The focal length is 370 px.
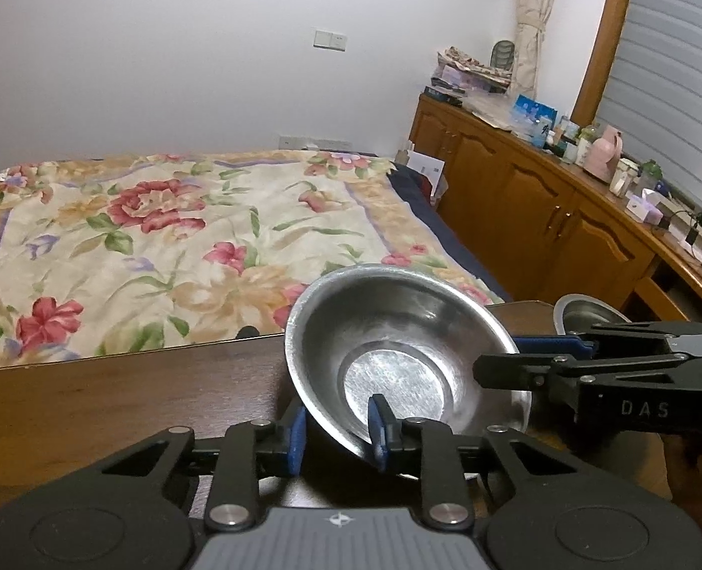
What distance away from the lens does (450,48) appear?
1.822m

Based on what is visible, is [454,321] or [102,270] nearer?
[454,321]

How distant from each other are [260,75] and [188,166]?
3.004 ft

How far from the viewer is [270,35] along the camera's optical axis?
151.0 centimetres

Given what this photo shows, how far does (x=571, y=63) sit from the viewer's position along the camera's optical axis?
141.3 centimetres

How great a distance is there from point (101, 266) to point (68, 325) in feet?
0.537

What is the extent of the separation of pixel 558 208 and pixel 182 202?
49.73 inches

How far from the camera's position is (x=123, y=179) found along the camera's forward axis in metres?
0.904

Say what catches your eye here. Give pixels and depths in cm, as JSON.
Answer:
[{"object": "shiny steel bowl", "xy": [403, 352], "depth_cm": 22.2}]

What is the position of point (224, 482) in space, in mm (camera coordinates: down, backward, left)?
(41, -66, 26)

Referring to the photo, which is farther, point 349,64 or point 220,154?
point 349,64

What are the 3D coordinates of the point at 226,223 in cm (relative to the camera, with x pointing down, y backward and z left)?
(-14.8, -83.0, 28.8)

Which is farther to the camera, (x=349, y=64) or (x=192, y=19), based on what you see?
(x=349, y=64)

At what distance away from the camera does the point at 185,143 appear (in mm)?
1695

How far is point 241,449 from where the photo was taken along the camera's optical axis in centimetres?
8.3

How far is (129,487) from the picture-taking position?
58 millimetres

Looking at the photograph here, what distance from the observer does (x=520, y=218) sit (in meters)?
1.421

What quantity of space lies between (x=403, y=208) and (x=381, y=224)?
0.491 feet
